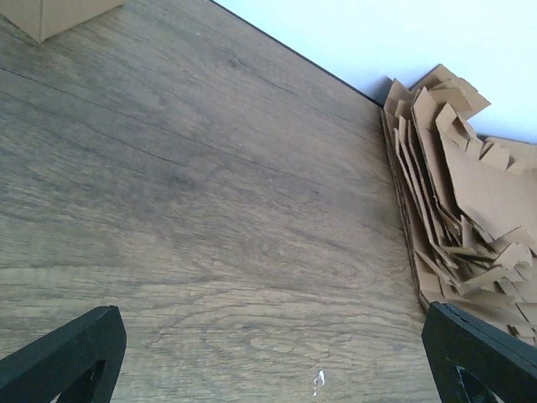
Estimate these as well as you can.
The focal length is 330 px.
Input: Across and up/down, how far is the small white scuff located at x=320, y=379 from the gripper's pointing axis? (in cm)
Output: Right 4.5 cm and down 21.1 cm.
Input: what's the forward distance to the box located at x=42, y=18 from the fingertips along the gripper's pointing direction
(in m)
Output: Around 0.224 m.
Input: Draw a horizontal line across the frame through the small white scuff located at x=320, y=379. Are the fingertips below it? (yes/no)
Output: No.
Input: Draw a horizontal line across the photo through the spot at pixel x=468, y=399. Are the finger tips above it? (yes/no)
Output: Yes.
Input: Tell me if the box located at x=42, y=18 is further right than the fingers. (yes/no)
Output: No.
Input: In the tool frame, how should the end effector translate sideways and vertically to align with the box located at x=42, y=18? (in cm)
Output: Left 18.3 cm and up 9.6 cm.
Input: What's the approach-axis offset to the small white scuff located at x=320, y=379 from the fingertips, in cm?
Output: Around 14.0 cm.
